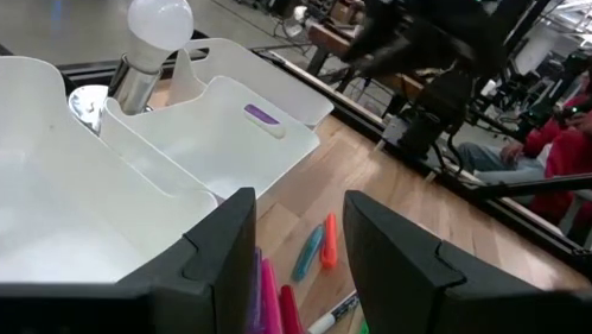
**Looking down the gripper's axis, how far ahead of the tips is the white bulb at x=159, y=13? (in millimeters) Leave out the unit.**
249

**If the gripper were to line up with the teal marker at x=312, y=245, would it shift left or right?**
right

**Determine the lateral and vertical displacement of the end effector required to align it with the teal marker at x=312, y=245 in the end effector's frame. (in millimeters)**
right: 29 / down: 170

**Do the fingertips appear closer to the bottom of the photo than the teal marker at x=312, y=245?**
no

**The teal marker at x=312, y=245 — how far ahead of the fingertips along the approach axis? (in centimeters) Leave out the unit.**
22.7

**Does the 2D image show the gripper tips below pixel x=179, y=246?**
no

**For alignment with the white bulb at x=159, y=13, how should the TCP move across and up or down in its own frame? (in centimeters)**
left: 10.8 / up: 4.7

